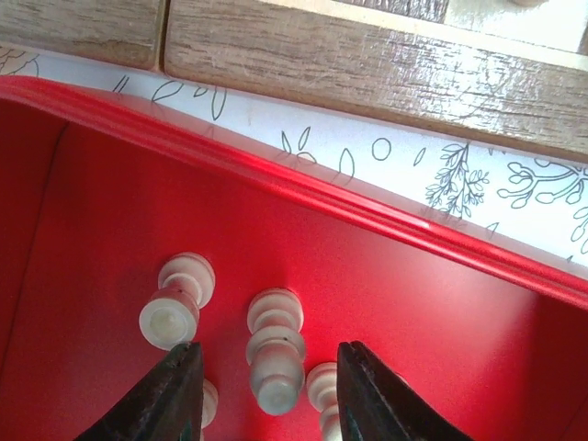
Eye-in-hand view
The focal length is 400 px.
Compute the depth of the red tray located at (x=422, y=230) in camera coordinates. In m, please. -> 0.066 metres.
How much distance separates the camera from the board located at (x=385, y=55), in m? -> 0.087 metres.
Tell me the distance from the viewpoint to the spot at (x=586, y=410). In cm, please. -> 13.7 centimetres.
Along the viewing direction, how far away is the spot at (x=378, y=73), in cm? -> 8.8 centimetres.
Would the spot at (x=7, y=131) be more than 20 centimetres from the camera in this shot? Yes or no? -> No.
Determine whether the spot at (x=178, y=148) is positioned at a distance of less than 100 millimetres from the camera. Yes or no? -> Yes.
